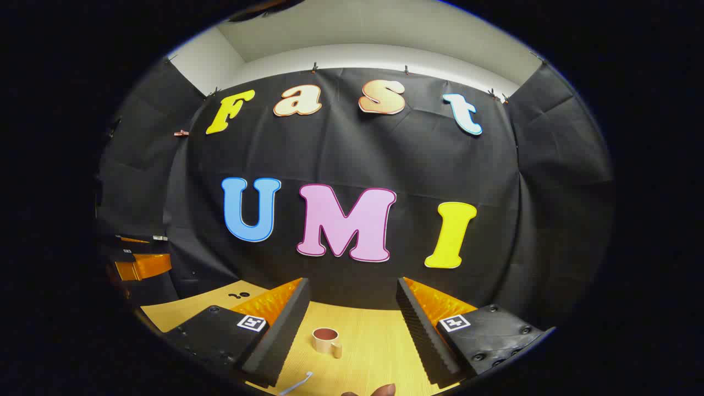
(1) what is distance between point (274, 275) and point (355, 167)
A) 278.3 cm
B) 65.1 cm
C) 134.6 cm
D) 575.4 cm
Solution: B
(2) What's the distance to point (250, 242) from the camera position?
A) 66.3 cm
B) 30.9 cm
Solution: A
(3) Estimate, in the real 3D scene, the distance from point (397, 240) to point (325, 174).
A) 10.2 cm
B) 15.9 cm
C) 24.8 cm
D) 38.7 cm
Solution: D
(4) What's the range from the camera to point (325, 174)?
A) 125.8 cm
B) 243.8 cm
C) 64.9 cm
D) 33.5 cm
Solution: C
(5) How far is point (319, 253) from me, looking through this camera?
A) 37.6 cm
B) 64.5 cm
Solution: B
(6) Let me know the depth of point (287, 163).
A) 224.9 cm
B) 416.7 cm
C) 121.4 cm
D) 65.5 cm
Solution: D
